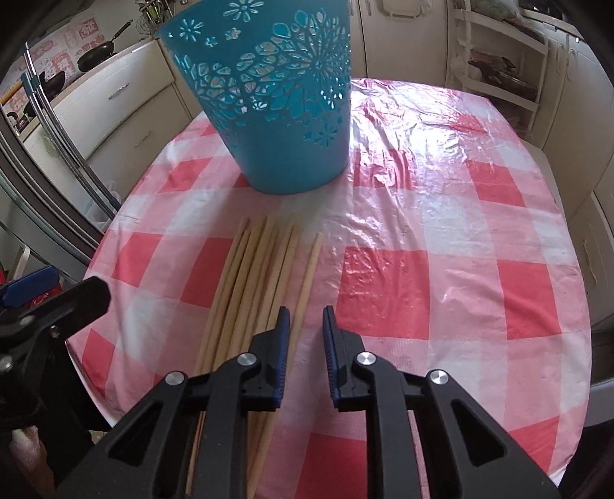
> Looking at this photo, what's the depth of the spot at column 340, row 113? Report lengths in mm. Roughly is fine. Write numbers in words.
One hundred forty-one millimetres
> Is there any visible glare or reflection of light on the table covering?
Yes, glossy highlights are visible.
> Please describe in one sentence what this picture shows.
The picture shows a black gripper positioned over several thin wooden sticks on a table with a red-and-white checked covering, with a blue perforated container behind them and kitchen cabinets in the background.
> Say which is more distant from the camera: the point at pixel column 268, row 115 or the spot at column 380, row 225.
The spot at column 380, row 225
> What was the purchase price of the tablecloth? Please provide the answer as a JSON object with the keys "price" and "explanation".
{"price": null, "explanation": "The purchase price of the tablecloth cannot be determined from the photo."}
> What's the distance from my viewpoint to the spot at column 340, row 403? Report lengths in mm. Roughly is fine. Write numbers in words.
Sixty-five millimetres
